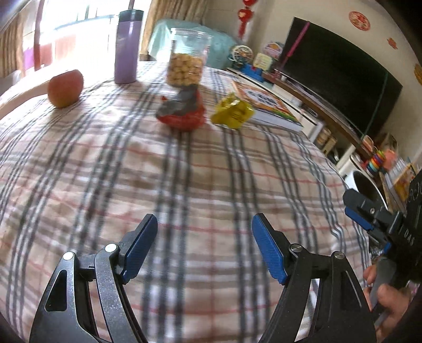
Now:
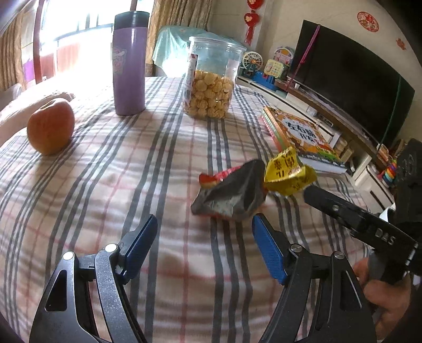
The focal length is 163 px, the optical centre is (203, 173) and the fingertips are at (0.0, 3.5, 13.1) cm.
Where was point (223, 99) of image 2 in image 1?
[195, 72]
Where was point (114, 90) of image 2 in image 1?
[115, 67]
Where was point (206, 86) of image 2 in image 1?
[182, 62]
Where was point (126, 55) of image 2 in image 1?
[125, 41]
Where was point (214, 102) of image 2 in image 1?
[187, 74]
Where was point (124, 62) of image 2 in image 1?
[123, 46]
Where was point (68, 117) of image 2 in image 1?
[79, 80]
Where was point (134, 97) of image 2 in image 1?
[130, 71]
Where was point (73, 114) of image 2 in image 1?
[83, 79]
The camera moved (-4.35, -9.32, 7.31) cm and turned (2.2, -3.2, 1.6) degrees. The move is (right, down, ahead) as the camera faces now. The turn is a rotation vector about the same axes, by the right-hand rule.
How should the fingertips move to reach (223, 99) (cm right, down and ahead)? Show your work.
In image 1: (195, 72)
Lens distortion: too large to triangulate
Depth by eye ≈ 27.4 cm
Right of the camera ≈ 3.7 cm
Down from the camera ≈ -13.5 cm
Offset = (right, down, depth) − fingertips = (3.7, -13.5, 27.4) − (0.0, 3.5, 13.1) = (3.7, -17.0, 14.3) cm
Between the fingers? no
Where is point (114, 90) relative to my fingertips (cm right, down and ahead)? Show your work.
In image 1: (115, 67)
Lens distortion: too large to triangulate
Depth by eye ≈ 23.4 cm
Right of the camera ≈ -16.0 cm
Down from the camera ≈ -15.0 cm
Offset = (right, down, depth) − fingertips = (-16.0, -15.0, 23.4) − (0.0, 3.5, 13.1) = (-16.0, -18.5, 10.3) cm
Between the fingers? no
